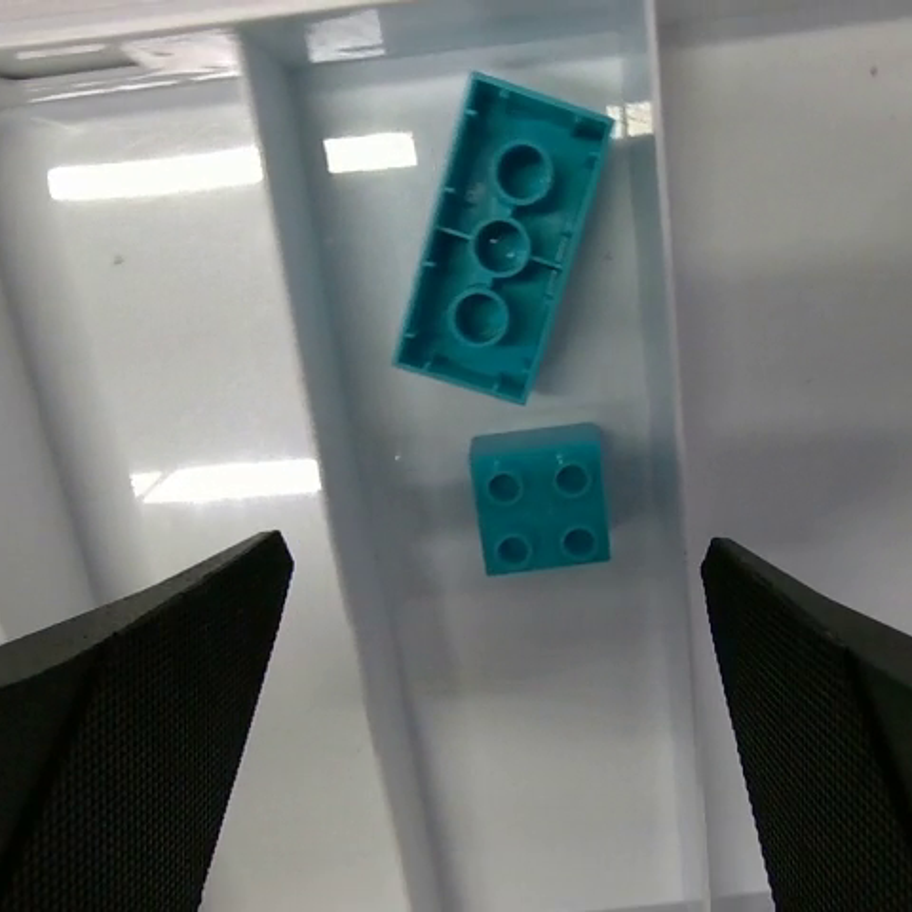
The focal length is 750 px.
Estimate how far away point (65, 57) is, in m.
0.153
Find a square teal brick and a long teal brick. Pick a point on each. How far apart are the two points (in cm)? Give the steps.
Square teal brick: pixel (540, 498), depth ~ 17.9 cm
Long teal brick: pixel (496, 238), depth ~ 16.2 cm
Difference across the image ~ 5.8 cm
Depth difference = 17.9 - 16.2 = 1.7 cm
Straight-line distance = sqrt(difference across the image**2 + depth difference**2) = sqrt(5.8**2 + 1.7**2) = 6.0 cm
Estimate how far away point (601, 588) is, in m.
0.205
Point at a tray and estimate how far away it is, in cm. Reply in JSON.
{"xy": [310, 380], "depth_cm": 17.1}
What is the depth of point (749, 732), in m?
0.119
